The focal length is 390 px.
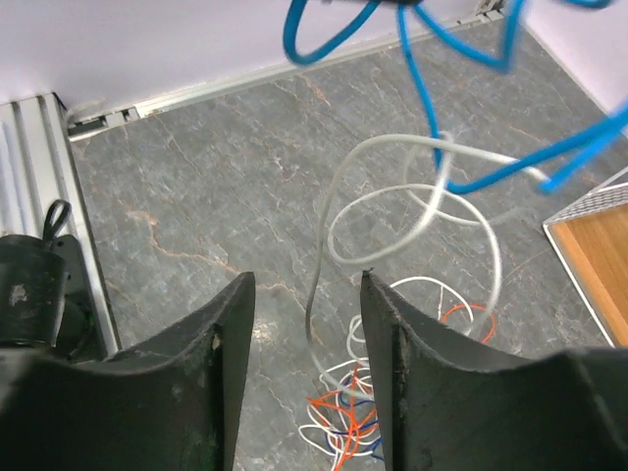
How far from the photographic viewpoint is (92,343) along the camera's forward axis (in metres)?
0.364

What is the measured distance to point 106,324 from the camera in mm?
379

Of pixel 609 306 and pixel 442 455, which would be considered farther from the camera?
pixel 609 306

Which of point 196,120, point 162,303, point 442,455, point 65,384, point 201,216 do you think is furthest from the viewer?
point 196,120

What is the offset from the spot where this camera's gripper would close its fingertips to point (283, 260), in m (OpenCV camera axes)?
(-0.030, 0.009, 0.273)

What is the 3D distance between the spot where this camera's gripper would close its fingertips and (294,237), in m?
0.286

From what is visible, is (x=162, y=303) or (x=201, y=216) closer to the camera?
(x=162, y=303)

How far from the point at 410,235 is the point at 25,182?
448 mm

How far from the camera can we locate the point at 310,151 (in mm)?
486

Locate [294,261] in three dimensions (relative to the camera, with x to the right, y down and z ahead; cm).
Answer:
(-1.9, 2.8, 42.3)

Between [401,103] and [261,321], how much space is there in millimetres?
352

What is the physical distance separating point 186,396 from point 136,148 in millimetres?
464

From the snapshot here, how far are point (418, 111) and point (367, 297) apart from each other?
0.459 metres

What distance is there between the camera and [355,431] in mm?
358

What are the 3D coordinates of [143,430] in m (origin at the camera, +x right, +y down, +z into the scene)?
(-0.025, 0.029, 0.057)

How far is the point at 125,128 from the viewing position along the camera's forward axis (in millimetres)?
478

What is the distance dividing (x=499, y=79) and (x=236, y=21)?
1.279ft

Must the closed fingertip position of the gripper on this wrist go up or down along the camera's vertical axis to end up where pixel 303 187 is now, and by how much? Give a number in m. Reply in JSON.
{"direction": "up", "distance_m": 0.076}

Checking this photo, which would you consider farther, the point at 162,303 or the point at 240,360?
the point at 162,303

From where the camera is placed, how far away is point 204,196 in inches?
17.61

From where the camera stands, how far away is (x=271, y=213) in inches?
17.52

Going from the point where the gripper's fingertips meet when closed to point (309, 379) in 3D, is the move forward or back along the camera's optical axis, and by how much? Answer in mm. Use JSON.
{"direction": "forward", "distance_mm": 225}

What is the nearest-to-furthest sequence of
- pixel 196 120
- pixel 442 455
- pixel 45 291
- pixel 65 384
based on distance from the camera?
pixel 65 384 → pixel 442 455 → pixel 45 291 → pixel 196 120

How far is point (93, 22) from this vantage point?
44.0 centimetres

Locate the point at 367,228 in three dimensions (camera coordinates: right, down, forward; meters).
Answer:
(0.064, -0.009, 0.447)

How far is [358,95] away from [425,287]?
0.918ft

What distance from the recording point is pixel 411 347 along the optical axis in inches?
3.13
